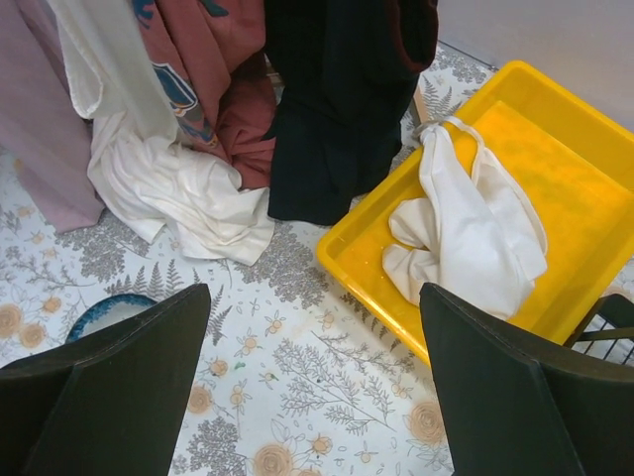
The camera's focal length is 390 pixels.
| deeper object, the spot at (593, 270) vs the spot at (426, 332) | the spot at (593, 270) |
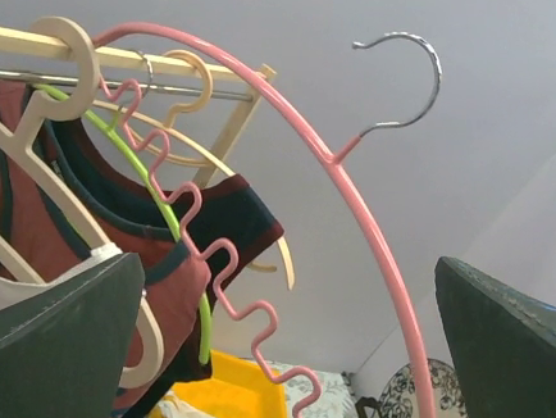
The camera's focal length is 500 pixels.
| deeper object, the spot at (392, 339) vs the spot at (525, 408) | the spot at (392, 339) |
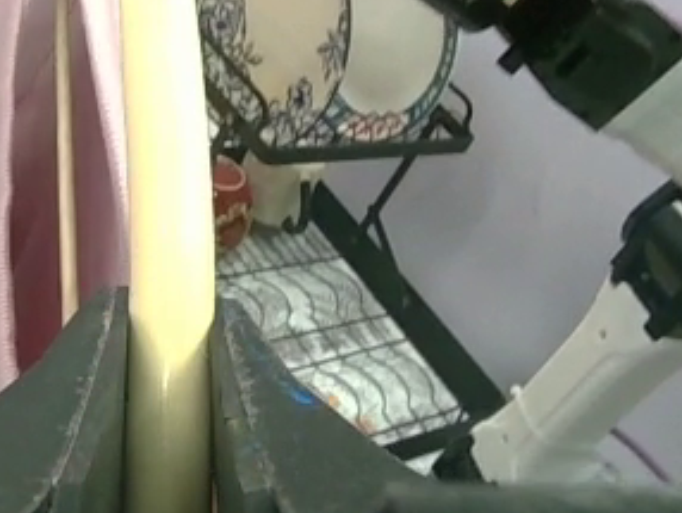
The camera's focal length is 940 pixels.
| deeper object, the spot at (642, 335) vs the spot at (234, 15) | the spot at (234, 15) |
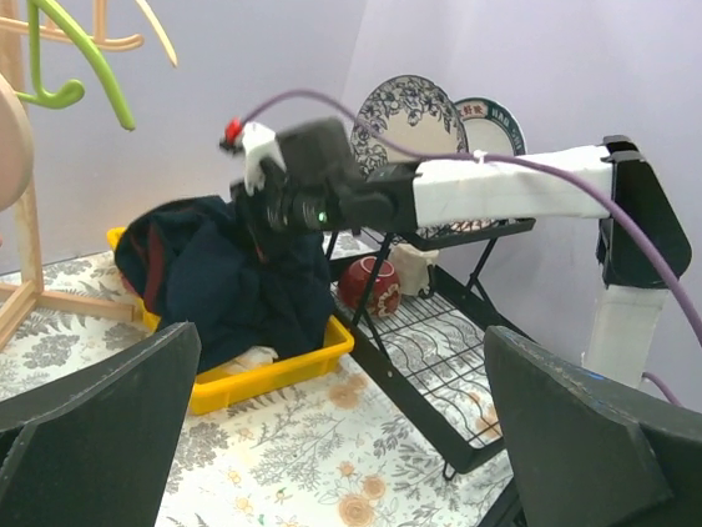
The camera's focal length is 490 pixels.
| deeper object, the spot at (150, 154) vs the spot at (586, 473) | the spot at (150, 154) |
